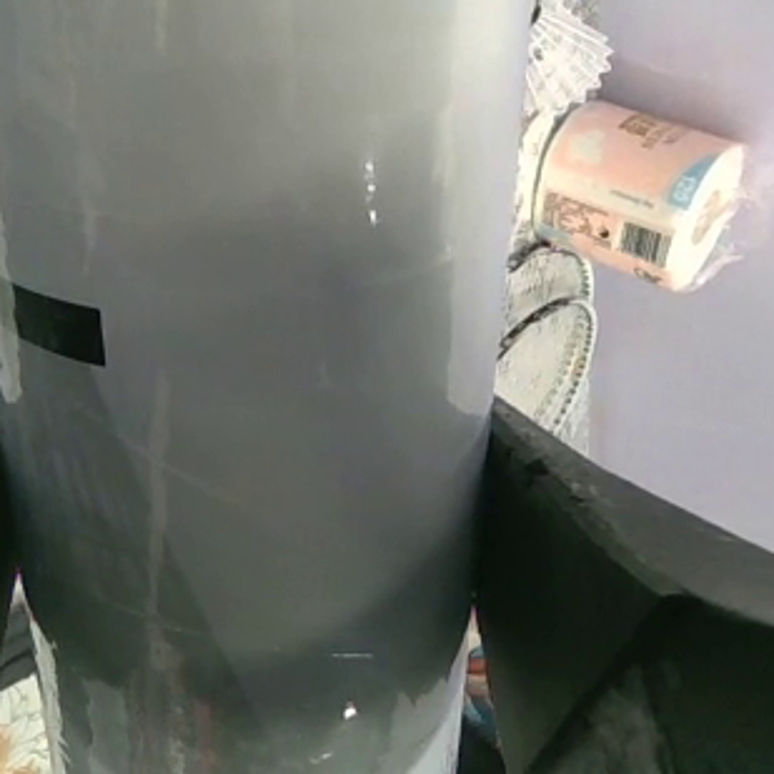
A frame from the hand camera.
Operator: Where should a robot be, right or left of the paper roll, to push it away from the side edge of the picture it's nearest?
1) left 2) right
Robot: 2
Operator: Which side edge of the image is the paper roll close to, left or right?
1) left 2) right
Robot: 2
